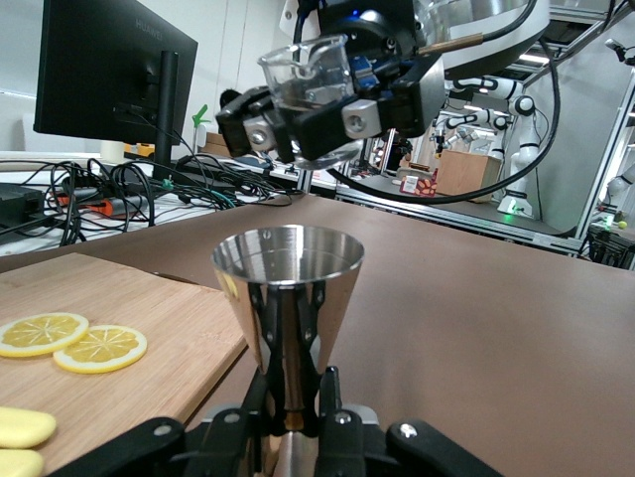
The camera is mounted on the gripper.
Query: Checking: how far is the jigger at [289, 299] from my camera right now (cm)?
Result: Around 10.6 cm.
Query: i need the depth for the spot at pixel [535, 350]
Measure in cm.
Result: Around 47.0 cm.
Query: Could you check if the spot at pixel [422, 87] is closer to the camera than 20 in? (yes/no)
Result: Yes
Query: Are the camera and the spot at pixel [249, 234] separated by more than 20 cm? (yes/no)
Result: No
